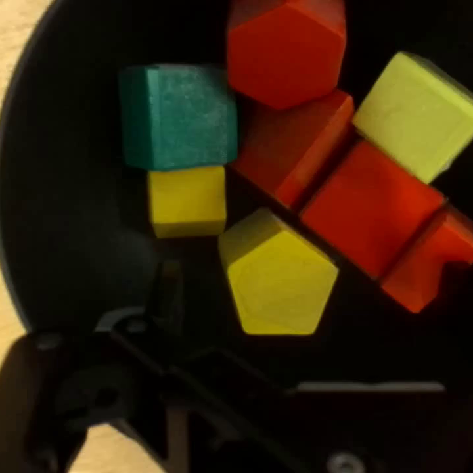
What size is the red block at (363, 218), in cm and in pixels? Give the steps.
Physical size ≈ 3.5 cm
Endpoints: (338, 250), (403, 169)
Apparent size = sqrt((403 - 338)^2 + (250 - 169)^2) = 104 px
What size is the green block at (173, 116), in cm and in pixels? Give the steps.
Physical size ≈ 3.9 cm
Endpoints: (122, 120), (236, 112)
Apparent size = sqrt((236 - 122)^2 + (120 - 112)^2) = 114 px
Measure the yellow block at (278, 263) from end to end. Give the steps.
Physical size ≈ 4.8 cm
Endpoints: (263, 209), (300, 334)
Apparent size = sqrt((300 - 263)^2 + (334 - 209)^2) = 130 px
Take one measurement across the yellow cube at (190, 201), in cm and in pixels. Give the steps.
Physical size ≈ 2.7 cm
Endpoints: (149, 204), (225, 200)
Apparent size = sqrt((225 - 149)^2 + (204 - 200)^2) = 76 px
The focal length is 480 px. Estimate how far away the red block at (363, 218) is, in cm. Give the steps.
Distance = focal length * physical size / apparent size = 480 * 3.5 / 104 = 16.2 cm
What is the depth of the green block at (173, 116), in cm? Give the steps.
Distance = focal length * physical size / apparent size = 480 * 3.9 / 114 = 16.4 cm
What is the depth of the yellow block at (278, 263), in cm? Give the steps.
Distance = focal length * physical size / apparent size = 480 * 4.8 / 130 = 17.7 cm
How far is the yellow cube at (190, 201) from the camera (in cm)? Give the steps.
Distance = focal length * physical size / apparent size = 480 * 2.7 / 76 = 17.1 cm
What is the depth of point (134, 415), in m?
0.115
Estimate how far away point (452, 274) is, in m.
0.153
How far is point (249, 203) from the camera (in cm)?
19.8
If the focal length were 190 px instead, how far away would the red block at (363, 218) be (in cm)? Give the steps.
Distance = focal length * physical size / apparent size = 190 * 3.5 / 104 = 6.4 cm
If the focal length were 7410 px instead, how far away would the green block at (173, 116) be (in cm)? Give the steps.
Distance = focal length * physical size / apparent size = 7410 * 3.9 / 114 = 253.5 cm
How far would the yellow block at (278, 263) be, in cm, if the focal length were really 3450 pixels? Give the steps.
Distance = focal length * physical size / apparent size = 3450 * 4.8 / 130 = 127.4 cm
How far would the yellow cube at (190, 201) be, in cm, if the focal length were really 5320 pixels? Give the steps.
Distance = focal length * physical size / apparent size = 5320 * 2.7 / 76 = 189.0 cm
